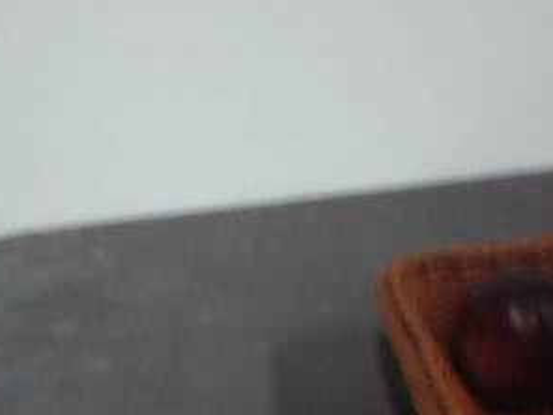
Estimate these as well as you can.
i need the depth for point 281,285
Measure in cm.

60.8 cm, roughly.

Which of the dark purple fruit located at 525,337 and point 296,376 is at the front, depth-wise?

Should be the dark purple fruit located at 525,337.

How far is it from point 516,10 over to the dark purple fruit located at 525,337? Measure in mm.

Somewhere around 417 mm.

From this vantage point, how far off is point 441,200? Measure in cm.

Looks like 73.6 cm.

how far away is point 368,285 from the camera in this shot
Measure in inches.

About 23.3 in from the camera.

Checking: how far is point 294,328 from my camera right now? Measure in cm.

Estimated at 53.9 cm.

